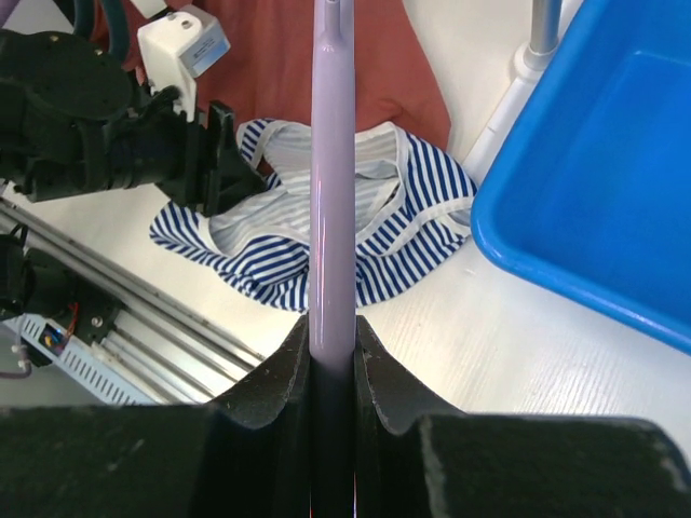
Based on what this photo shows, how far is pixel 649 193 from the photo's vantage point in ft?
1.28

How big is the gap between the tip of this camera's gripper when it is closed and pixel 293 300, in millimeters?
280

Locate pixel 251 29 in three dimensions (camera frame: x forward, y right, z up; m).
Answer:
(0.446, -0.100, 0.248)

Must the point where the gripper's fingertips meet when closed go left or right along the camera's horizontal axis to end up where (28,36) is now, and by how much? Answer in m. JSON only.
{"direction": "left", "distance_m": 0.165}

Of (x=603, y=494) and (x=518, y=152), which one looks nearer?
(x=603, y=494)

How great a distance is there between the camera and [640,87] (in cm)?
41.0

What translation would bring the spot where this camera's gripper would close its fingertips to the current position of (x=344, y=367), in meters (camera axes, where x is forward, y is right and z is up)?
(-0.046, 0.004, -0.005)

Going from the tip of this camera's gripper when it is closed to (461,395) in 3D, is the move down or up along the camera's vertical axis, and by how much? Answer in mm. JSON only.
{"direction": "down", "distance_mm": 109}

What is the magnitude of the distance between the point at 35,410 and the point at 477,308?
1.376 ft

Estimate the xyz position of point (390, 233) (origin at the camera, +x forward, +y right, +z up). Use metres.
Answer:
(0.427, 0.045, 0.029)

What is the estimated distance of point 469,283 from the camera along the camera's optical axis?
1.405 ft

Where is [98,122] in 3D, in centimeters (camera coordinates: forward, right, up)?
(23.9, -14.1, 8.0)

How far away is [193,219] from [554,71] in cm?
34.3

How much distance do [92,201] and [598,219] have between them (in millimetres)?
648

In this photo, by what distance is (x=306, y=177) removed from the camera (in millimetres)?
405

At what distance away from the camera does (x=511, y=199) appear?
1.087 ft

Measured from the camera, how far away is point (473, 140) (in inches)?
17.85

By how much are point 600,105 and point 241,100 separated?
37.6 centimetres

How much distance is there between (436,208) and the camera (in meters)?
0.42

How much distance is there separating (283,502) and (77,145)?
26.2 centimetres

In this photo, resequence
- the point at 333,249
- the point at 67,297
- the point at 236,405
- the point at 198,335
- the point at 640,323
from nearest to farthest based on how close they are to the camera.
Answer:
1. the point at 236,405
2. the point at 333,249
3. the point at 640,323
4. the point at 198,335
5. the point at 67,297

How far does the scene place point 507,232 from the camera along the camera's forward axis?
35.7 centimetres

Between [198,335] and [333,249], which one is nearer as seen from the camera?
[333,249]

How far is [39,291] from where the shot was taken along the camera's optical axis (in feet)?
1.72

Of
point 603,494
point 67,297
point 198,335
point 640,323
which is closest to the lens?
point 603,494

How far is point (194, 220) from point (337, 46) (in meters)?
0.34

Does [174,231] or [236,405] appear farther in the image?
[174,231]
